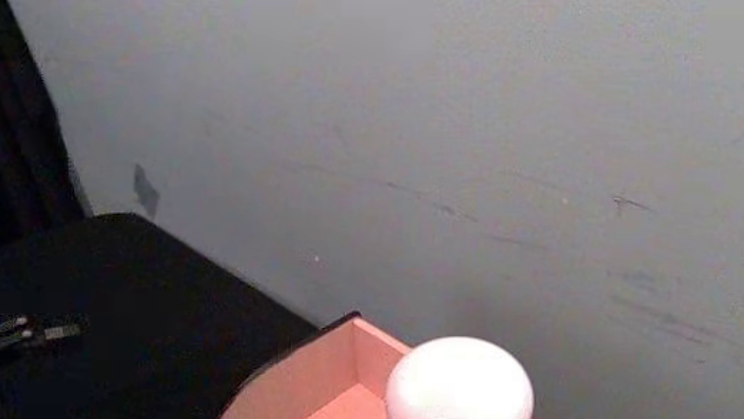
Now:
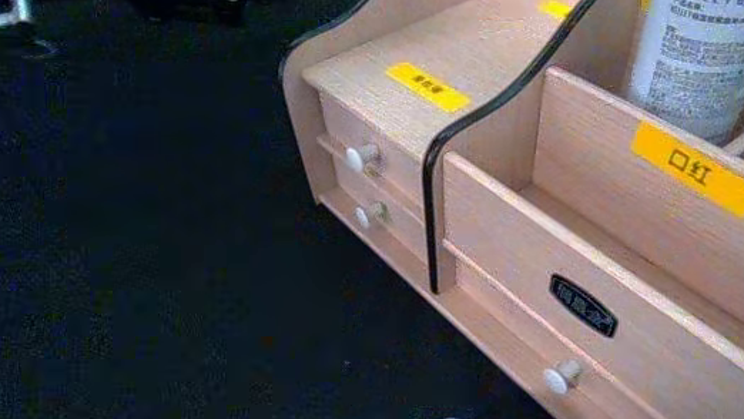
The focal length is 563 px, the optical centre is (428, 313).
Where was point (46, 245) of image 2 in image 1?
out of view
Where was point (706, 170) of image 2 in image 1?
out of view
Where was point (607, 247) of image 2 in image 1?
out of view
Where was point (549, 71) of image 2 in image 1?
out of view
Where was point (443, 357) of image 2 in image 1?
out of view
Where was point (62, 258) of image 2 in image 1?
out of view
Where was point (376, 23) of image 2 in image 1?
out of view
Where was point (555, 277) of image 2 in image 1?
out of view
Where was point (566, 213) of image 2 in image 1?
out of view
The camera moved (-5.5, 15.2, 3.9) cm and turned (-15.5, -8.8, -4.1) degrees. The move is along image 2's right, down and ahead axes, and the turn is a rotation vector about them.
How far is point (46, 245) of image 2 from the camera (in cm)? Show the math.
In image 1: out of view, so can't triangulate
Depth ≈ 33.2 cm
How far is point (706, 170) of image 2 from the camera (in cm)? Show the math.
In image 1: out of view, so can't triangulate
Depth ≈ 19.6 cm
